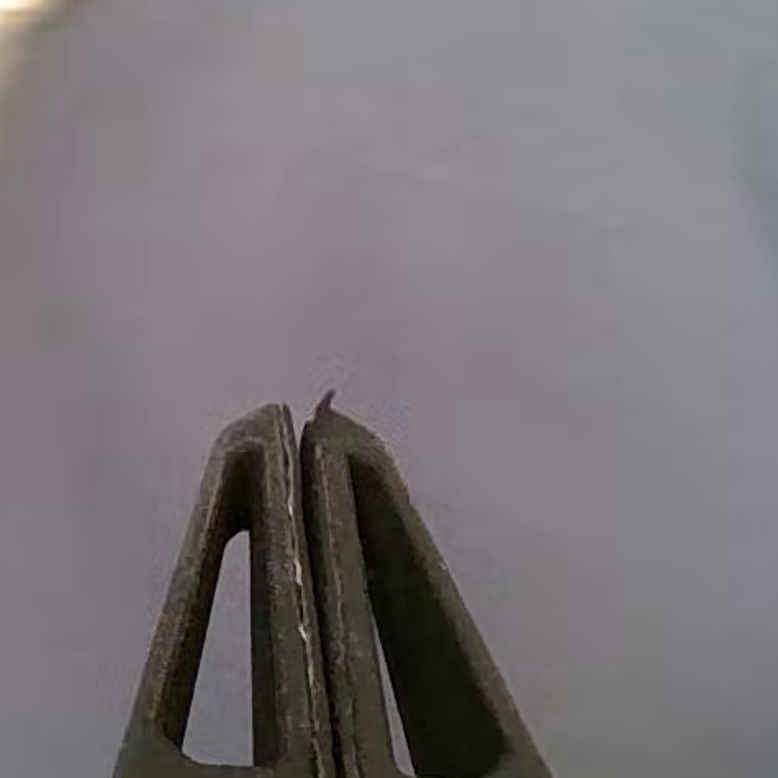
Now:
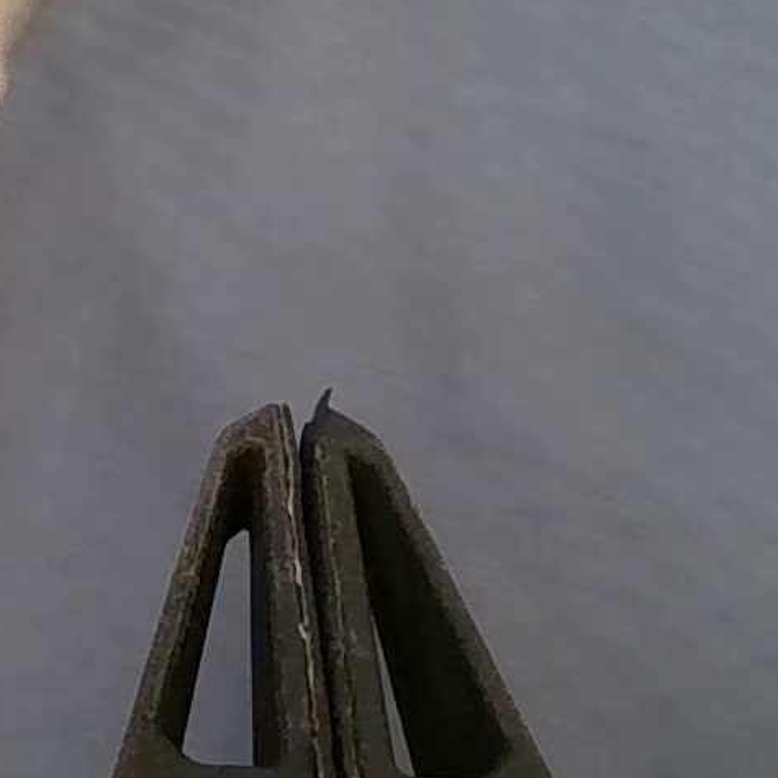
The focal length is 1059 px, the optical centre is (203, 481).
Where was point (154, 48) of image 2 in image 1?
[117, 115]
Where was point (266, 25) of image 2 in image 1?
[220, 96]
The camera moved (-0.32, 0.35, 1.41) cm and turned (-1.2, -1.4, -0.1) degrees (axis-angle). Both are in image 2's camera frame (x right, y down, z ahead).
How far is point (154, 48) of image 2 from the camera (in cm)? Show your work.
In image 1: (117, 115)
Lens distortion: small
Without the rotation = (117, 115) rotated by (1.2, 1.4, 0.1) degrees = (143, 90)
Disparity in y = 90 − 48 = 42 px
Pixels from centre = 90 − 481 = -391 px
Depth = (focal length × move down − pixels from centre × move ahead) ÷ disparity = (1059 × 0.35 − (-391) × 1.41) ÷ 42 = (370.65 − (-551.31)) ÷ 42 = 921.96 ÷ 42 = 22.0 cm
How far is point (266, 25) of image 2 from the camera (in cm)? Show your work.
In image 1: (220, 96)
Lens distortion: small
Without the rotation = (220, 96) rotated by (1.2, 1.4, 0.1) degrees = (247, 70)
Disparity in y = 70 − 25 = 45 px
Pixels from centre = 70 − 481 = -411 px
Depth = (focal length × move down − pixels from centre × move ahead) ÷ disparity = (1059 × 0.35 − (-411) × 1.41) ÷ 45 = (370.65 − (-579.51)) ÷ 45 = 950.16 ÷ 45 = 21.1 cm
